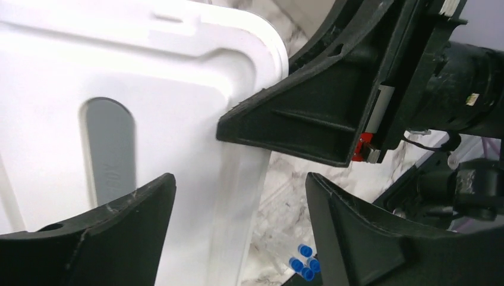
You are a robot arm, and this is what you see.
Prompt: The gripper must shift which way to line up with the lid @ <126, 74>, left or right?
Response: Left

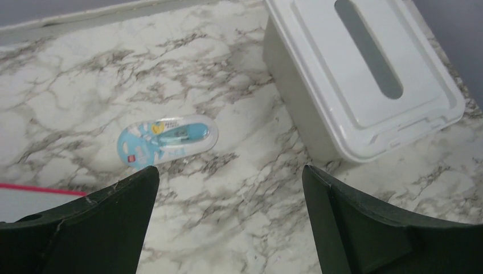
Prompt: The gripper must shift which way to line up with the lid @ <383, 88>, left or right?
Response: Right

